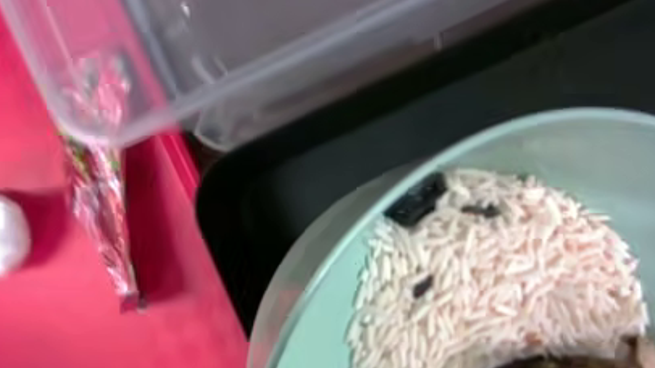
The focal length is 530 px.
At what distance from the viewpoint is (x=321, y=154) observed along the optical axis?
0.246m

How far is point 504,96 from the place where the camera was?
0.769ft

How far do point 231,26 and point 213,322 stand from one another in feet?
0.483

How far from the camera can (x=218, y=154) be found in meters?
0.252

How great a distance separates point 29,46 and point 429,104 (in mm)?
161

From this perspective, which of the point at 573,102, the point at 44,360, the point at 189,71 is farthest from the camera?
the point at 44,360

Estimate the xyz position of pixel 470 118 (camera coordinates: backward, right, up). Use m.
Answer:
(-0.237, 0.059, 0.027)

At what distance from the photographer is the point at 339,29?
15.1 centimetres

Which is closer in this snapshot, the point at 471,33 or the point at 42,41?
the point at 42,41

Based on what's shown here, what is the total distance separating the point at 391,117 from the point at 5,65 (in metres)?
0.212

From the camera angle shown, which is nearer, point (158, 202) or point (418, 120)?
point (418, 120)

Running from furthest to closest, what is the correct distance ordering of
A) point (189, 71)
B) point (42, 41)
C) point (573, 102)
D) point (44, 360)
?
point (44, 360) > point (189, 71) > point (573, 102) > point (42, 41)

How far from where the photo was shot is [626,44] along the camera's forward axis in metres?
0.227

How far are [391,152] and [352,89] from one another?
0.110ft

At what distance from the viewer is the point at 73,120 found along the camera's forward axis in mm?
161

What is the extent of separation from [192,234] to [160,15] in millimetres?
111

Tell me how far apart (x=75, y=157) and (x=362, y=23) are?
0.183 meters

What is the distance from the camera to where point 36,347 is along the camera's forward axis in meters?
0.278

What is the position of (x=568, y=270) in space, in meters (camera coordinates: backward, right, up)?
(-0.121, 0.051, -0.019)

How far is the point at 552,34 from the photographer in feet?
0.759

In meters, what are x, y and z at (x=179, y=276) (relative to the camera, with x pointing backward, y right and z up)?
(-0.262, -0.077, -0.048)

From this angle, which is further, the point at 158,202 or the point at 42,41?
the point at 158,202

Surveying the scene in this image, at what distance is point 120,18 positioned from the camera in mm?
252
